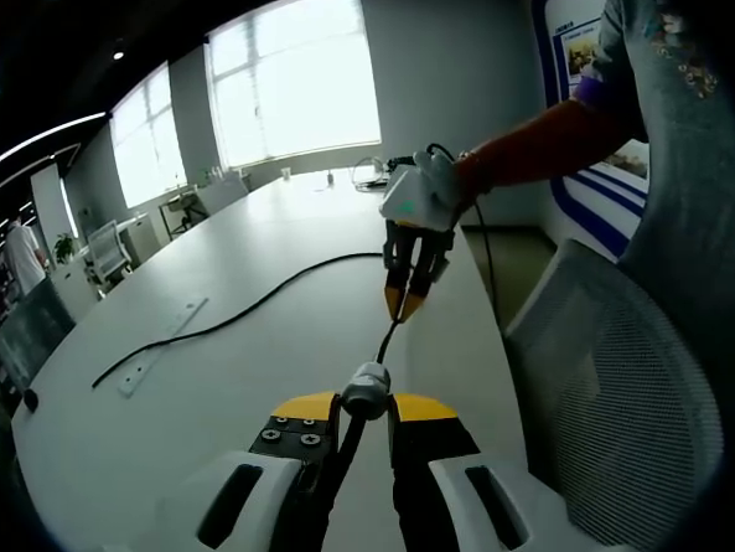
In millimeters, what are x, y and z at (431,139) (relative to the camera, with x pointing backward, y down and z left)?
(-2023, -1188, -566)

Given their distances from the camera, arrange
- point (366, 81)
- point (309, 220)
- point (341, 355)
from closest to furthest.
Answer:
point (341, 355)
point (309, 220)
point (366, 81)

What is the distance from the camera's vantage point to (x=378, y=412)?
104mm

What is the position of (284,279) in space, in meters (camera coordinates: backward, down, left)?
(-0.543, 0.008, 0.178)

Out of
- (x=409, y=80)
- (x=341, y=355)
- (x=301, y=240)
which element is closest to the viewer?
(x=341, y=355)

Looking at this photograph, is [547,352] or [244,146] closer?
[547,352]

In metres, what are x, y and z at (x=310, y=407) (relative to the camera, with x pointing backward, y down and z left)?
(-0.094, 0.053, 0.023)

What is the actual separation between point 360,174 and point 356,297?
1.294 metres

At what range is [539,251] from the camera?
6.615 feet

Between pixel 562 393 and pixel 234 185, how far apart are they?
6.479 ft

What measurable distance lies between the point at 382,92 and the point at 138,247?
348.3 centimetres

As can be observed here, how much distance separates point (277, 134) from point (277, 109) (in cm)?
28.0

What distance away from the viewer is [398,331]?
375 millimetres

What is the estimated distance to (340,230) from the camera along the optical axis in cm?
74.8

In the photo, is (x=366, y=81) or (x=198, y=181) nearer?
(x=366, y=81)

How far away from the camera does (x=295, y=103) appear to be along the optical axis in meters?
2.158

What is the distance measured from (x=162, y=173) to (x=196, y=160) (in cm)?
90.7

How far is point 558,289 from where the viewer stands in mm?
258

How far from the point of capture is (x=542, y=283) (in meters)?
0.283

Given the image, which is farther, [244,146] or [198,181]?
[198,181]

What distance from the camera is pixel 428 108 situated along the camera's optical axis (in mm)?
1873

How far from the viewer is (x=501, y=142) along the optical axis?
0.863ft

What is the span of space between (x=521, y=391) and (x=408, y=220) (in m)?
0.260
